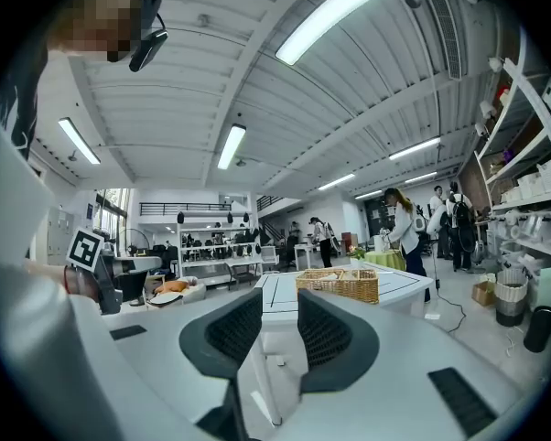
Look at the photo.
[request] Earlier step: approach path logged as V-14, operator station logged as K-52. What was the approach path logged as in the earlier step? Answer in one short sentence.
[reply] The approach path was logged as V-14.
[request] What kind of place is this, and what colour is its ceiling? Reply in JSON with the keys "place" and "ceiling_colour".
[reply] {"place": "large indoor workspace", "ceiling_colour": "white"}
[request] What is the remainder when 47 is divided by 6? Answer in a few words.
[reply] The remainder is 5
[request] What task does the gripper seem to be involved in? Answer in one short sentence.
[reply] The gripper seems to be approaching a table, perhaps to handle something there.
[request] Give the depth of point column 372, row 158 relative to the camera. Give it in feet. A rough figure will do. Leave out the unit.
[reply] 11
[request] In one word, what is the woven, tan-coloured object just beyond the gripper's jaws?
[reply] Basket
